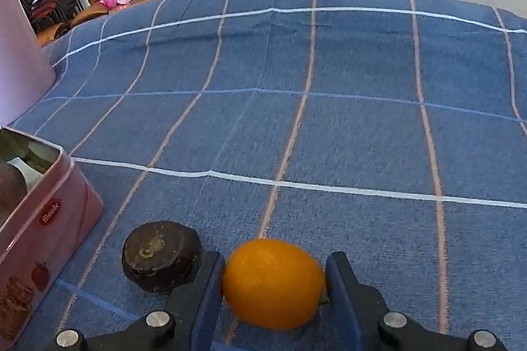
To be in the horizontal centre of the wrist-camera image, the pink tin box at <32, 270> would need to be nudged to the right.
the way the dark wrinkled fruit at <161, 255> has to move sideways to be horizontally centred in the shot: right.
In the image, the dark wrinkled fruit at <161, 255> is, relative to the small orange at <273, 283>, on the left.
